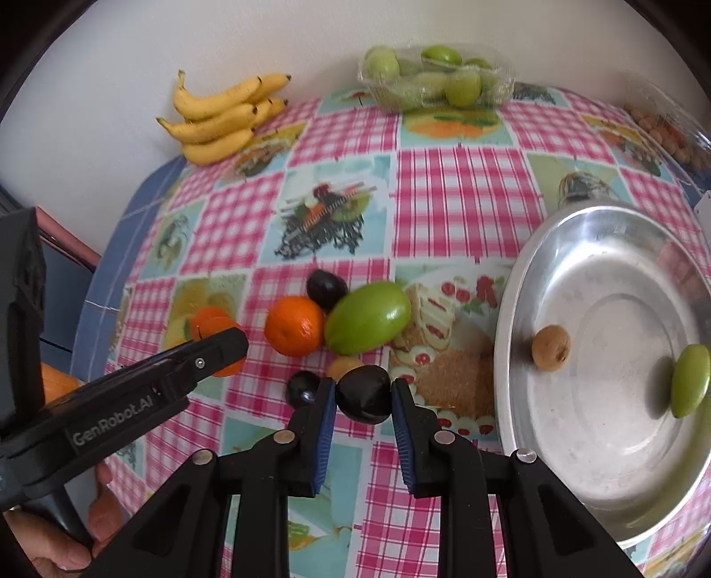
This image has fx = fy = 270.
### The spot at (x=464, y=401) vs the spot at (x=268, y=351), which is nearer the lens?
the spot at (x=464, y=401)

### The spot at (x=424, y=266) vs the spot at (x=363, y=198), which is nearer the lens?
the spot at (x=424, y=266)

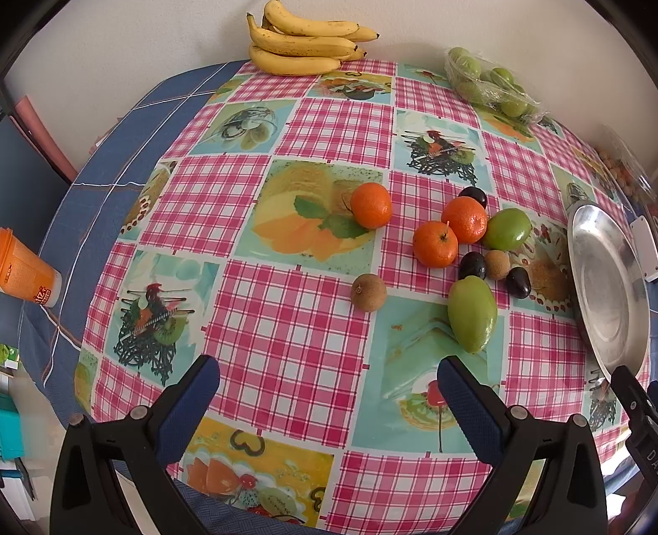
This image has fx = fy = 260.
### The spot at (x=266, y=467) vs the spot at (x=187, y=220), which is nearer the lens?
the spot at (x=266, y=467)

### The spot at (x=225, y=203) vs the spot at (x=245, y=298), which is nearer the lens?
the spot at (x=245, y=298)

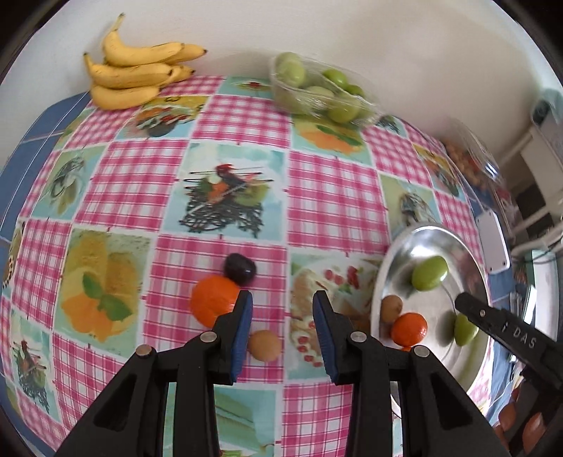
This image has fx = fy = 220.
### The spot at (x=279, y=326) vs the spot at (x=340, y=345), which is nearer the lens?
the spot at (x=340, y=345)

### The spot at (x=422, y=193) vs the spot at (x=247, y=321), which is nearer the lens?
the spot at (x=247, y=321)

